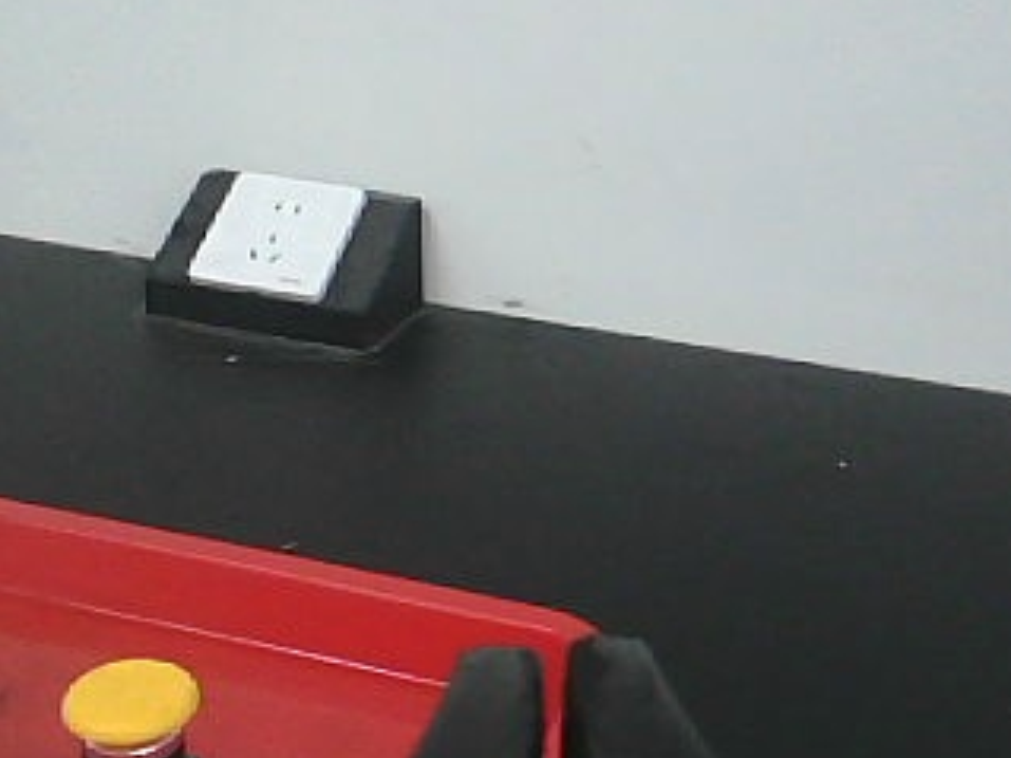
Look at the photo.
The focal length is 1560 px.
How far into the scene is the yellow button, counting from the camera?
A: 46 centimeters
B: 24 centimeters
A: 46 centimeters

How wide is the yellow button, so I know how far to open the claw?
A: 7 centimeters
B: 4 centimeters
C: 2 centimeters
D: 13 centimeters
B: 4 centimeters

